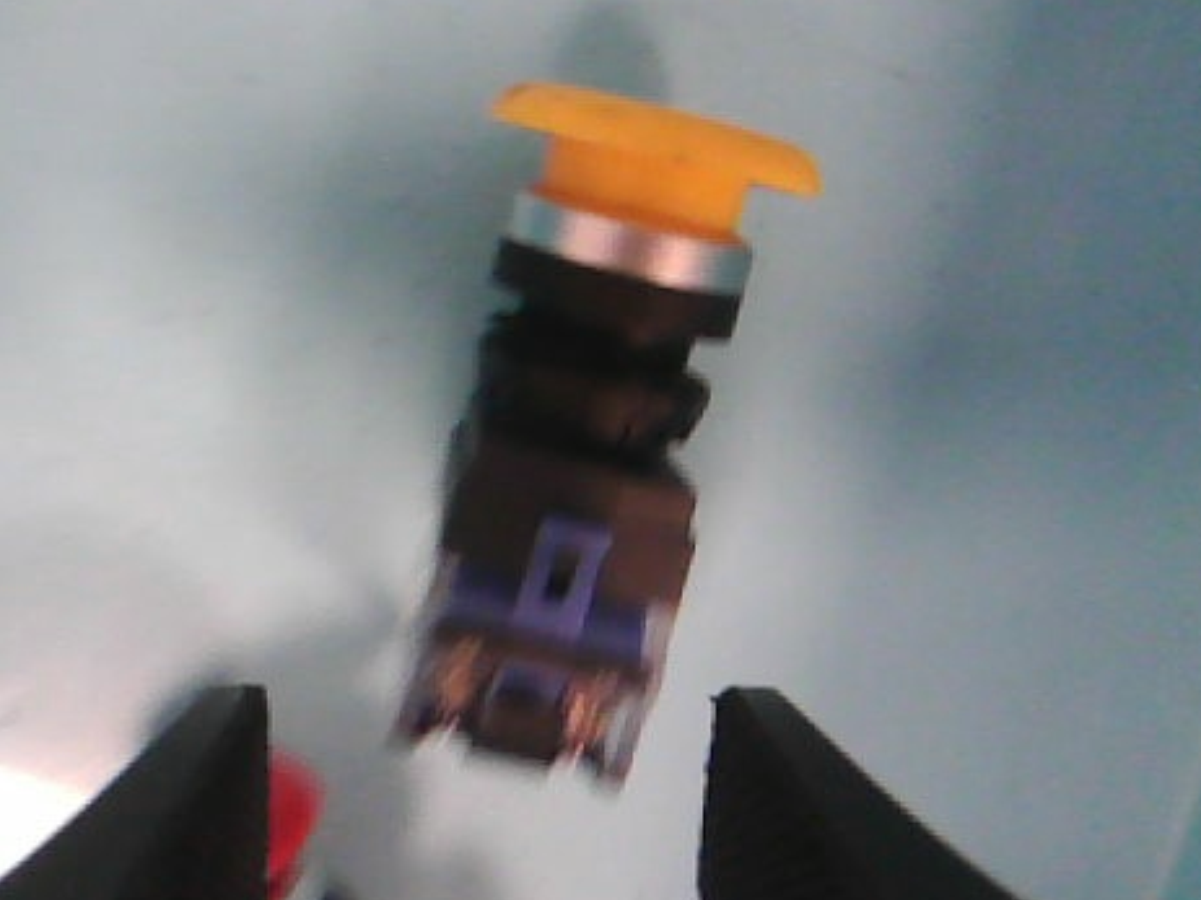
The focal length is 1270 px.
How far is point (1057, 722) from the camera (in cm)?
20.0
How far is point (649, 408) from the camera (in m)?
0.147
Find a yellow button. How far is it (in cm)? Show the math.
Position in the image: (644, 164)
Edge pixels: (637, 221), (666, 108)
Apparent size = sqrt((666 - 637)**2 + (221 - 108)**2) = 117 px
Real size ~ 1.2 cm
Depth = focal length * real size / apparent size = 1270 * 1.2 / 117 = 13.0 cm
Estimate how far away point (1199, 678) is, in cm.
19.6
